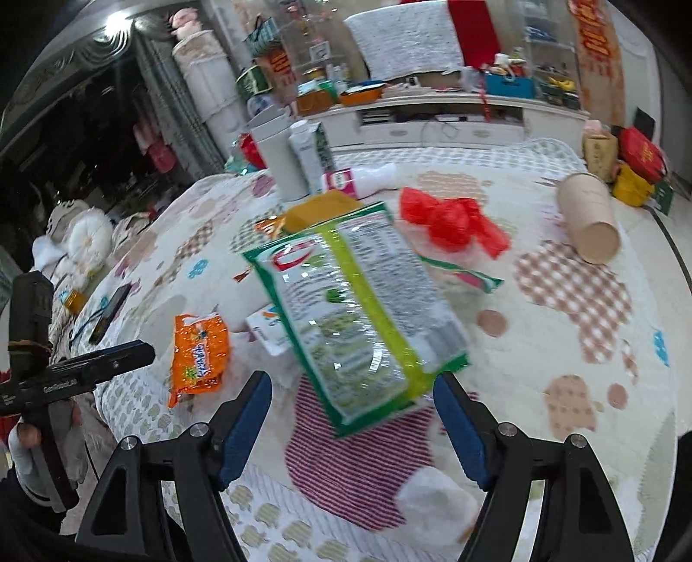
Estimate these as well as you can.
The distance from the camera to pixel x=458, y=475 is 126 millimetres.
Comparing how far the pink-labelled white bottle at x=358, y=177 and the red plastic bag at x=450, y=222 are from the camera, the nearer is the red plastic bag.
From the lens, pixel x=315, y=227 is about 178 millimetres away.
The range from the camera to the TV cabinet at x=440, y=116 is 1328 millimetres.
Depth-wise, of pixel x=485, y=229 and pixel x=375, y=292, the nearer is pixel x=375, y=292.
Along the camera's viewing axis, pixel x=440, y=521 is 105 millimetres out.
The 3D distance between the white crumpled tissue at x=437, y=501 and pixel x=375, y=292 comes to 131 millimetres.
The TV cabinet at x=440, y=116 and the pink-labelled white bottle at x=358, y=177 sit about 1550 millimetres from each other.
